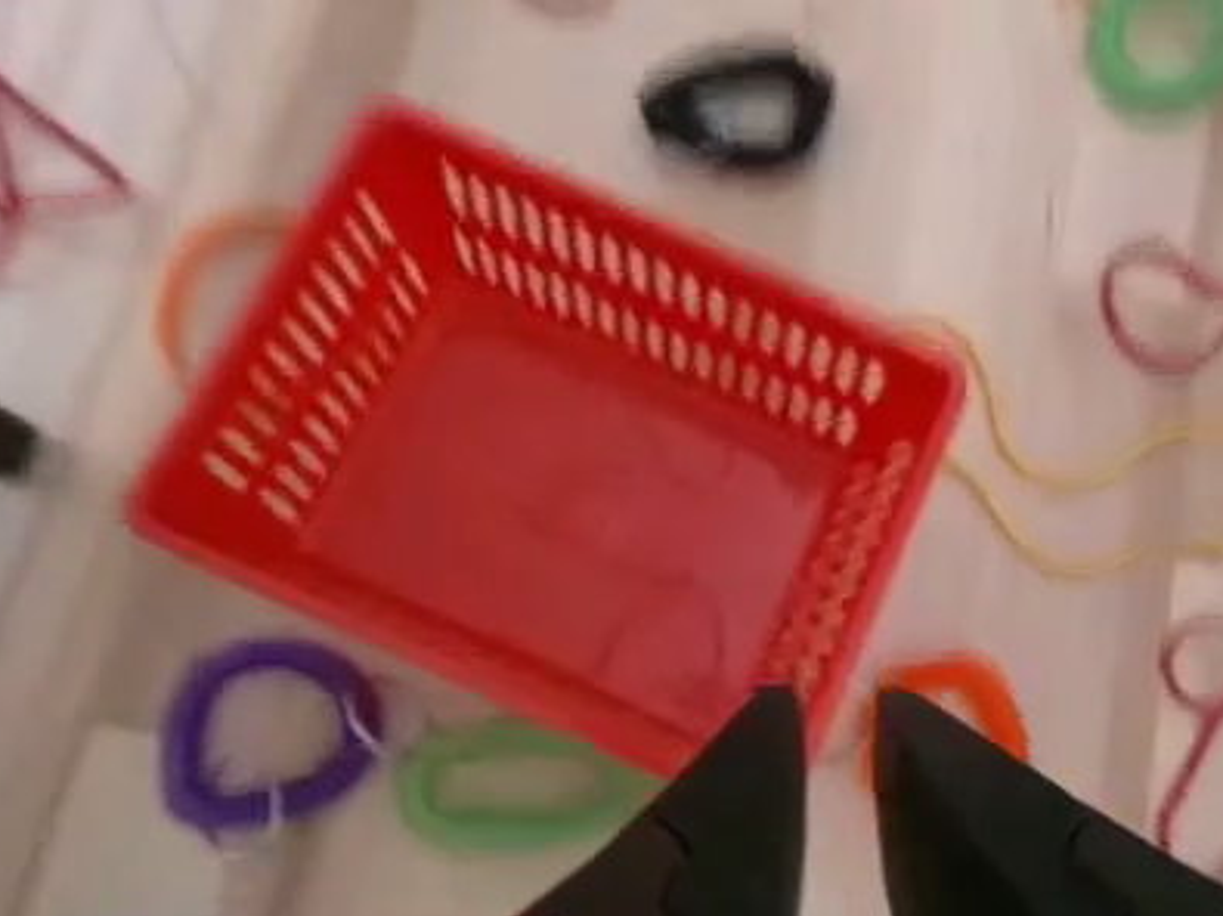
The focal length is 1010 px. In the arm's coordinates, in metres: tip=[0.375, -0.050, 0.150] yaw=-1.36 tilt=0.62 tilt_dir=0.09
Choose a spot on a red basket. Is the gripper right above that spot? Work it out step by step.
Red basket: at (552, 450)
Spot straight below the gripper: (743, 800)
Gap right in the image ≈ -0.052 m
Gap up in the image ≈ 0.093 m
Image right, in the arm's axes = (cos(yaw), sin(yaw)) = (cos(-1.36), sin(-1.36)) = (0.209, -0.978)
Image up, in the arm's axes = (-sin(yaw), cos(yaw)) = (0.978, 0.209)
Move = gap right × image right + gap up × image up = -0.052 × (0.209, -0.978) + 0.093 × (0.978, 0.209) = (0.080, 0.070) m
New position = tip + move = (0.375, -0.050) + (0.080, 0.070) = (0.455, 0.020) m
Length of the move = √(0.080² + 0.070²) = 0.106 m
Lined up (within 0.02 m)? 0.106 ≥ 0.02, so no
